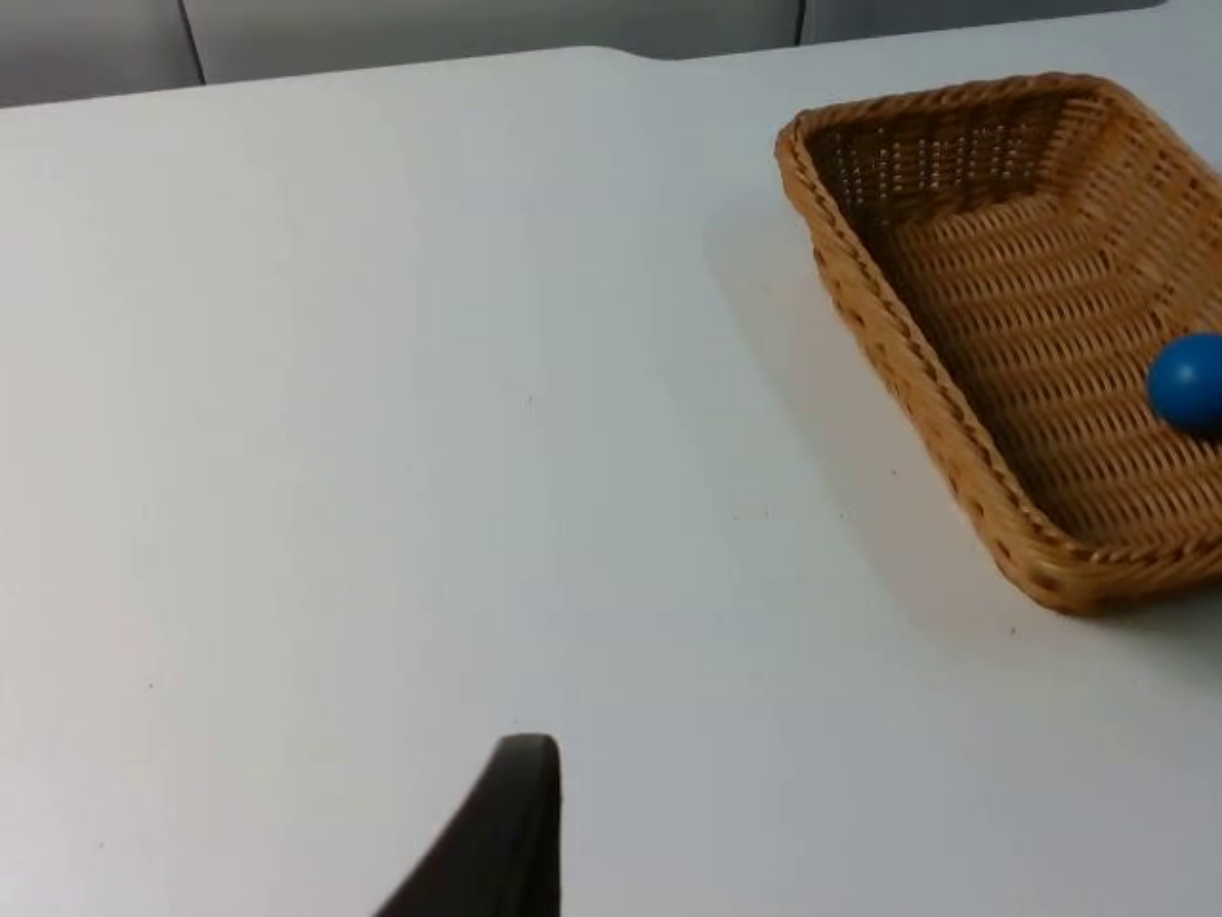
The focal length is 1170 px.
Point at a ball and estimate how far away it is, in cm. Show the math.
Pixel: (1188, 383)
Edge pixels: (1183, 337), (1183, 432)
Size in the image = 432 - 337 = 95 px
True size: about 4.3 cm
Distance from the camera = focal length * true size / size in the image = 1170 * 4.3 / 95 = 53.0 cm
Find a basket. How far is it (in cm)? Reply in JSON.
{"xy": [898, 344], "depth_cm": 49.4}
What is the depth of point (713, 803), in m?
0.413
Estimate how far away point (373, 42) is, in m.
0.765
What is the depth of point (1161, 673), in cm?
45.3
